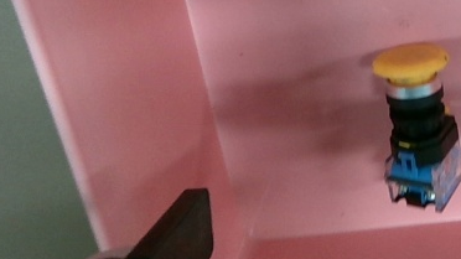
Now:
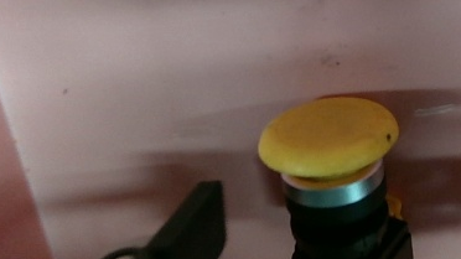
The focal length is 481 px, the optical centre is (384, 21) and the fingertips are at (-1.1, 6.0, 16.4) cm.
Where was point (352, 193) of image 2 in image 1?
[427, 90]
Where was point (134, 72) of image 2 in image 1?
[285, 40]
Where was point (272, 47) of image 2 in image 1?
[370, 17]
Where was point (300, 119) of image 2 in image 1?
[393, 54]
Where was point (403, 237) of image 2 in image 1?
[453, 124]
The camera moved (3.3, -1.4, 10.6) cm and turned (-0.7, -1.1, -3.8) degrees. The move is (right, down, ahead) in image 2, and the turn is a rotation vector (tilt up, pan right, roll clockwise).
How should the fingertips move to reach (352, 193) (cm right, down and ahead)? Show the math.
In image 1: (427, 90)
Lens distortion: small
With the camera's turn undone = (427, 90) rotated by (0.7, 1.1, 3.8) degrees = (432, 87)
Disparity in y = 87 - 193 = -106 px
Pixels from centre = 87 - 21 = 66 px
Depth = (focal length · move down - pixels from centre · move ahead) / disparity = (481 · (-1.4) - 66 · 10.6) / (-106) = (-673.4 - 699.6) / (-106) = -1373 / (-106) = 13.0 cm
Right of the camera = (x - centre x) · depth / focal length = (352 - 384) · 13.0 / 481 = -0.9 cm
Down from the camera = (y - centre y) · depth / focal length = (193 - 21) · 13.0 / 481 = 4.6 cm
From the fingertips = (right, down, depth) - fingertips = (-0.9, 4.6, 13.0) - (-1.1, 6.0, 16.4) = (0.2, -1.4, -3.4) cm
Between the fingers? maybe
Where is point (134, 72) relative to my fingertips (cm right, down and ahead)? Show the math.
In image 1: (285, 40)
Lens distortion: small
With the camera's turn undone = (285, 40) rotated by (0.7, 1.1, 3.8) degrees = (294, 28)
Disparity in x = 294 - 134 = 160 px
Pixels from centre = 294 - 384 = -90 px
Depth = (focal length · move right - pixels from centre · move ahead) / disparity = (481 · 3.3 - (-90) · 10.6) / 160 = (1587.3 - (-954)) / 160 = 2541.3 / 160 = 15.9 cm
Right of the camera = (x - centre x) · depth / focal length = (134 - 384) · 15.9 / 481 = -8.3 cm
Down from the camera = (y - centre y) · depth / focal length = (72 - 21) · 15.9 / 481 = 1.7 cm
From the fingertips = (right, down, depth) - fingertips = (-8.3, 1.7, 15.9) - (-1.1, 6.0, 16.4) = (-7.2, -4.3, -0.5) cm
Between the fingers? no
